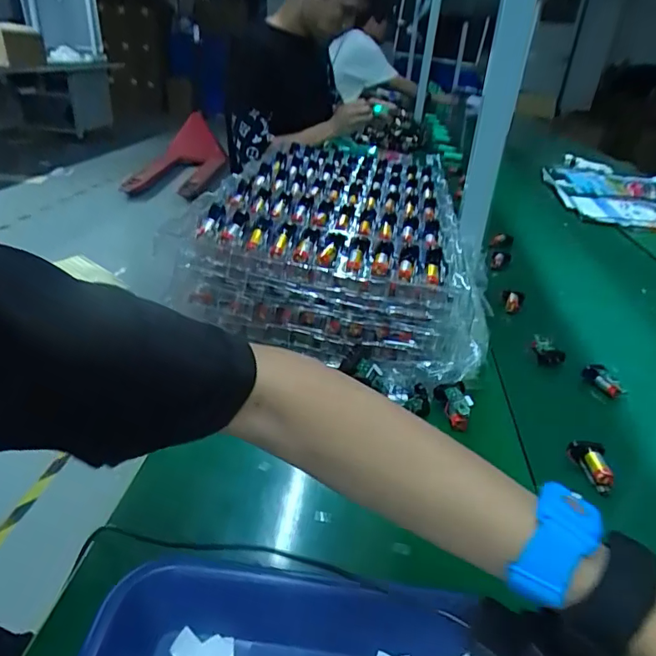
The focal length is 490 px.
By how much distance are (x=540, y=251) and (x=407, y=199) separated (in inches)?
22.90

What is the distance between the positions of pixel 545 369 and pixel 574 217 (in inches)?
30.01

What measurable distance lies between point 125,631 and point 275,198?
0.503m

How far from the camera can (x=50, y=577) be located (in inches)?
21.99

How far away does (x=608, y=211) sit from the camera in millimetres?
1305

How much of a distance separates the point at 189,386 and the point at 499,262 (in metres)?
0.777

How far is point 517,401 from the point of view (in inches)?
26.63

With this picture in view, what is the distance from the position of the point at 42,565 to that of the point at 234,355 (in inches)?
18.68

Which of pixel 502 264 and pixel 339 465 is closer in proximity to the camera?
pixel 339 465

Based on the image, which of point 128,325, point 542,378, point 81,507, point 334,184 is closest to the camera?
point 128,325

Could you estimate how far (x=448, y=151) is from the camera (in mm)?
1856

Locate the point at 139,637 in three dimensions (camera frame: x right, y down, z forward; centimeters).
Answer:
(-11.3, 18.6, 29.4)

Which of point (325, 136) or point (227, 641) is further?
point (325, 136)

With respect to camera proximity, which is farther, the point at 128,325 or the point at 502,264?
the point at 502,264

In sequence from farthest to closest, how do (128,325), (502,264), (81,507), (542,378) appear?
1. (502,264)
2. (542,378)
3. (81,507)
4. (128,325)

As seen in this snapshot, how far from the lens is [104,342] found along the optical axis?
237 millimetres

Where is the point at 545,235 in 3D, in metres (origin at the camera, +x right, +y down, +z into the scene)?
(0.541, -0.230, 1.219)

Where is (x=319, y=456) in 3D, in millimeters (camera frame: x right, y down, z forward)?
(-5, 71, 271)

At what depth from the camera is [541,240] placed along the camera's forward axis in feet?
3.885

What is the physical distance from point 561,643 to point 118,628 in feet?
0.803

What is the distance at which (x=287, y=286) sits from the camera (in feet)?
1.651

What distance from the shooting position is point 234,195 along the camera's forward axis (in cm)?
63.9

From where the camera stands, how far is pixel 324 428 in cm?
27.0
